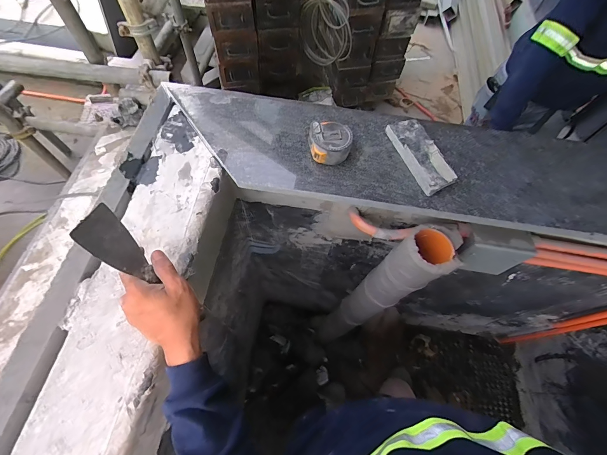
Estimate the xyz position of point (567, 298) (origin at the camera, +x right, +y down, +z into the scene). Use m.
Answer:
(0.806, 0.217, 0.903)

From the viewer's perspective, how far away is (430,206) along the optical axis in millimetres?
485

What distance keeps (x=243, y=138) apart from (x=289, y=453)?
0.527m

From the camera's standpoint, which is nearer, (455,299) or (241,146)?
(241,146)

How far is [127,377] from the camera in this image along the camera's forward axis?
0.377 meters

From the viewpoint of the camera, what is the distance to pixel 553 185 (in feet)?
1.689

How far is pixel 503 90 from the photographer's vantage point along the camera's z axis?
1.013 metres

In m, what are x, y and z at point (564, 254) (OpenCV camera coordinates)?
(0.537, 0.056, 0.609)

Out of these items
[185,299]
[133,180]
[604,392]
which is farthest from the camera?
[604,392]

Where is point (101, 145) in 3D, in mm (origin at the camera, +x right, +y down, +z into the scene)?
(-695, -282, 1016)

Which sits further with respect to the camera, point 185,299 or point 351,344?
point 351,344

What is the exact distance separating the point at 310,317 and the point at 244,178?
3.430ft

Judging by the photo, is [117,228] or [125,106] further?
[125,106]

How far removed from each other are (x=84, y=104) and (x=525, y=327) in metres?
3.049

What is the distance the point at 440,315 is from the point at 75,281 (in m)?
1.274

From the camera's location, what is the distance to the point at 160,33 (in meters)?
1.514

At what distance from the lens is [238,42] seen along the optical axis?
5.006ft

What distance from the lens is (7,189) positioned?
68.32 inches

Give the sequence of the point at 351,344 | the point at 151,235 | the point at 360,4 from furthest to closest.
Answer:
the point at 360,4 > the point at 351,344 > the point at 151,235

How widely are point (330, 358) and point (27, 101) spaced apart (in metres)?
2.639

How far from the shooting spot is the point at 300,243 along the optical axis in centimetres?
81.0

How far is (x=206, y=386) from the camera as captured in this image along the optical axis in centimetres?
36.6

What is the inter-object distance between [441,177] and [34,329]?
0.627 m
